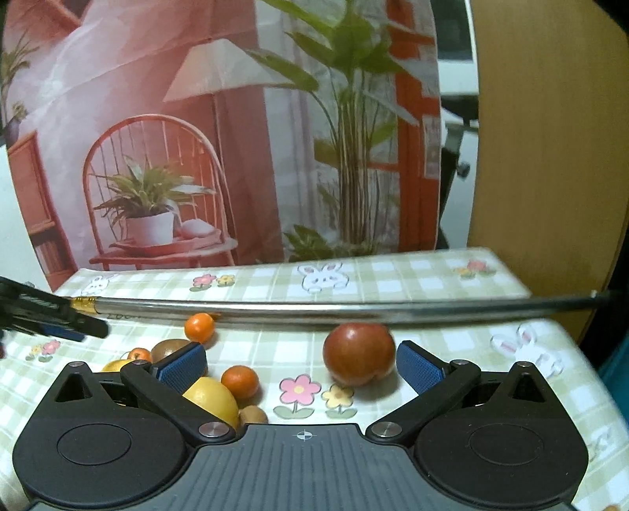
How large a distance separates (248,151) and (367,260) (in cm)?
34.7

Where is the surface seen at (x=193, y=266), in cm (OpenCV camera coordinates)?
(-28.4, -2.3, 73.3)

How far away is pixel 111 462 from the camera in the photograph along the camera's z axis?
39 millimetres

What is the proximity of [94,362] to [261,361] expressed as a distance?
0.792ft

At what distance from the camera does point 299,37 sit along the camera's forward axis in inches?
18.18

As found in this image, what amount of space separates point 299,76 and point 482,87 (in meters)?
0.36

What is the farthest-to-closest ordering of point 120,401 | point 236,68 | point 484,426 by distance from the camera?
point 236,68 → point 120,401 → point 484,426

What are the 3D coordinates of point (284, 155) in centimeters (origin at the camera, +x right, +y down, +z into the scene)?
(-3.9, -25.9, 60.1)

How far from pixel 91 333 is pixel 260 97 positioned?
21.47 inches

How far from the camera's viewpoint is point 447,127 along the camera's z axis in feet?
2.47

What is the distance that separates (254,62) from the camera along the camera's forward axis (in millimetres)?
488

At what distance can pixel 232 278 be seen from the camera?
487 millimetres

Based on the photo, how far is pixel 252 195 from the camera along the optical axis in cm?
65.1

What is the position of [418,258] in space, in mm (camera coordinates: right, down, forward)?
(201, -30, 488)

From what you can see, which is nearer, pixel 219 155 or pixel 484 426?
pixel 484 426

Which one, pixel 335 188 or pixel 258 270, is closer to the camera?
pixel 258 270

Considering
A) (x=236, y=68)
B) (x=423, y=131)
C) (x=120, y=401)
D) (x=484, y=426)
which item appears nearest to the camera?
(x=484, y=426)

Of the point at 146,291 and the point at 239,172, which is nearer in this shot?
the point at 146,291

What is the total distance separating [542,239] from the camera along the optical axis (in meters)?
0.38

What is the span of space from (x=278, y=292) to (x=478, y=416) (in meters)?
0.39

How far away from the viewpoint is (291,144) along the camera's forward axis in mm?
589

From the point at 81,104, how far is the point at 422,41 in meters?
0.82

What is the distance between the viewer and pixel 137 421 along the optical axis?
0.05 metres
